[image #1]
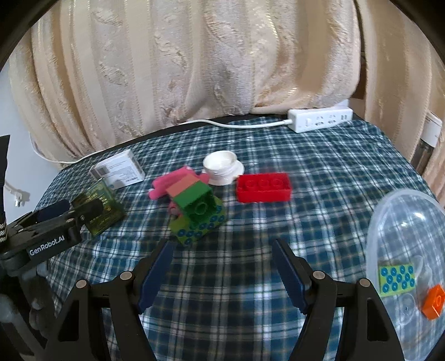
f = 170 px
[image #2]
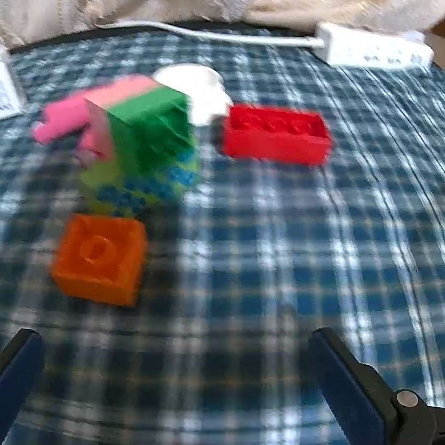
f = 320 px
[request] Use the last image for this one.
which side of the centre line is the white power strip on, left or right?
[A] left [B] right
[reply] [B] right
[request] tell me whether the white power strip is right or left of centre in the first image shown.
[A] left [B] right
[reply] [B] right
